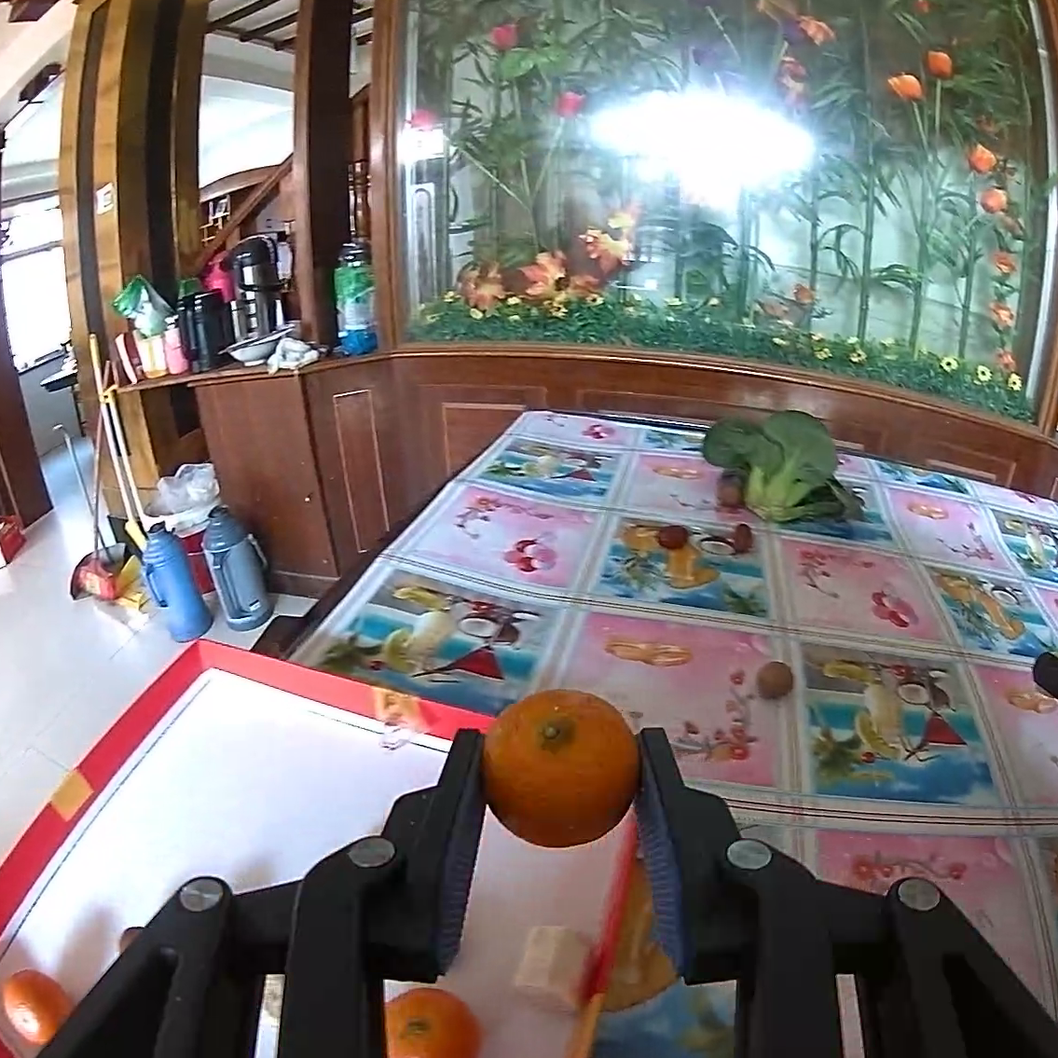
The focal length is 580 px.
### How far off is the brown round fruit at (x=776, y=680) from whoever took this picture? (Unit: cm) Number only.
31.2

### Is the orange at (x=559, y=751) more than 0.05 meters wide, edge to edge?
nope

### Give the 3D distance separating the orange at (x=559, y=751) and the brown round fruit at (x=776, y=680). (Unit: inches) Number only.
9.6

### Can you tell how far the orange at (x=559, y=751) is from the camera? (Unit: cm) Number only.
10.4

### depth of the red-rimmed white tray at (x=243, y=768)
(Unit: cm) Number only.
25.1

